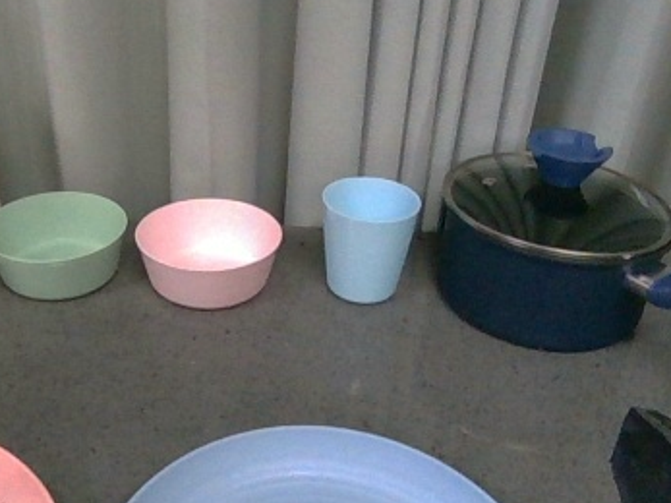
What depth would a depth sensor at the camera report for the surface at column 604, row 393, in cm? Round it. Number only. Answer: 56
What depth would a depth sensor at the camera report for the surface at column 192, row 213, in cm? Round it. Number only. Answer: 67
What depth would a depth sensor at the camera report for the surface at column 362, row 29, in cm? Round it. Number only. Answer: 63
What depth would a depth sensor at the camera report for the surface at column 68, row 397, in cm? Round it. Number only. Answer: 50
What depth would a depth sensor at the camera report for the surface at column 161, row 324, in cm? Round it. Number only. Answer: 58
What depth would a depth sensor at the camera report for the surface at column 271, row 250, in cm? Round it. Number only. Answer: 61
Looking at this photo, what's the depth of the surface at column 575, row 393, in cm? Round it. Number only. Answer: 56
